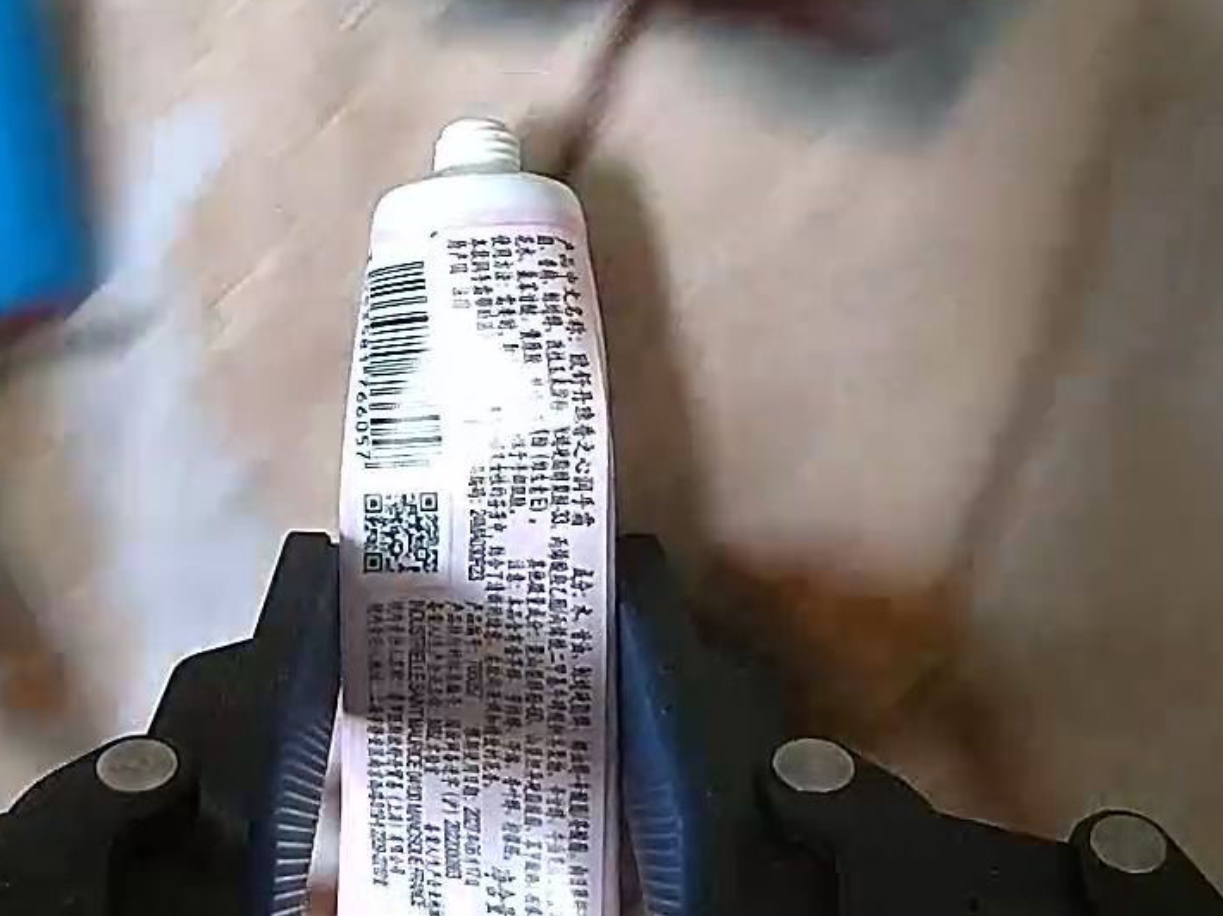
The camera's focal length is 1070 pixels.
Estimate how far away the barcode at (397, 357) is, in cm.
12.7
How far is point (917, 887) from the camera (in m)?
0.063
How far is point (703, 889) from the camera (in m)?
0.069
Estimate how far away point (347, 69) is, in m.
0.156
